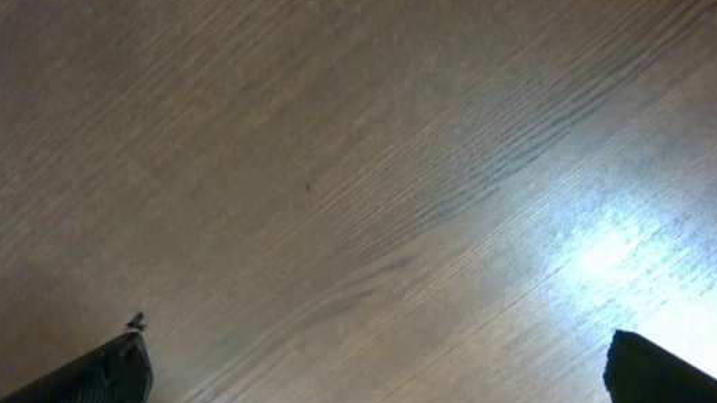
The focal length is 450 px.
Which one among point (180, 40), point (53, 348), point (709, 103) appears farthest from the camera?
point (53, 348)

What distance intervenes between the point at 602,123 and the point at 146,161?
0.965ft

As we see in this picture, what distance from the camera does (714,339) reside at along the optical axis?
33.3cm

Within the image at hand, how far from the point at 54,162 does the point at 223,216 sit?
108 millimetres

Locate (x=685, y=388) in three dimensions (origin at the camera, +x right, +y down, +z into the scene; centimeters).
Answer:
(5.2, 3.0, 7.1)

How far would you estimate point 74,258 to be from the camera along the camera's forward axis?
0.297 m

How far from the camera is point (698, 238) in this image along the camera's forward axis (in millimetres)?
312

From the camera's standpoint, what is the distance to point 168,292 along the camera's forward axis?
0.306 meters

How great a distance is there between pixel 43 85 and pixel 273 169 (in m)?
0.145

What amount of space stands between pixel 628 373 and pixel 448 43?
0.229m

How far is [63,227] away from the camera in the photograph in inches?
11.49

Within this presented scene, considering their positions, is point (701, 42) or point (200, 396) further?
point (200, 396)

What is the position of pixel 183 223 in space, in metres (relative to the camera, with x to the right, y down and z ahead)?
(-0.113, 0.014, 0.294)

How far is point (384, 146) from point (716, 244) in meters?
0.249

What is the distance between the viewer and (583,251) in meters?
0.311

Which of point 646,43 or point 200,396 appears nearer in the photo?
point 646,43

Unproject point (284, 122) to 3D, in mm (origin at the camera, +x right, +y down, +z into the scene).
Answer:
(-46, -49, 281)

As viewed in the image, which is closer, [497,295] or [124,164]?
[124,164]

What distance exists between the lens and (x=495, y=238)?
1.003 feet

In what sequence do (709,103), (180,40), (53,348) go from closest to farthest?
(180,40), (709,103), (53,348)

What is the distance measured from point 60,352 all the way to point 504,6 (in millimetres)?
372

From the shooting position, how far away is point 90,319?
1.010 ft

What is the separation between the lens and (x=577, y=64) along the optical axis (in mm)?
279
